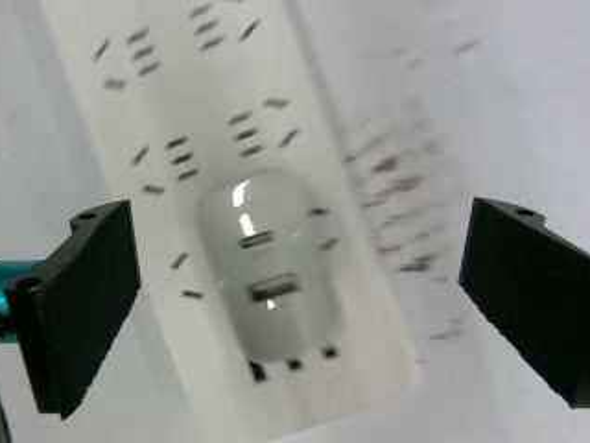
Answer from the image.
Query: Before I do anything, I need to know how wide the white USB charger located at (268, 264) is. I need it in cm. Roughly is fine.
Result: I'd say 4 cm.
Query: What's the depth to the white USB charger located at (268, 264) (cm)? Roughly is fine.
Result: Roughly 15 cm from the viewpoint.
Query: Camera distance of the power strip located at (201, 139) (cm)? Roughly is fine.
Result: I'd say 15 cm.
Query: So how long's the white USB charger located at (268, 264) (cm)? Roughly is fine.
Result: Somewhere around 7 cm.
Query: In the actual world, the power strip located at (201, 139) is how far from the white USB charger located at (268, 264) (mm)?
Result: I get 52 mm.
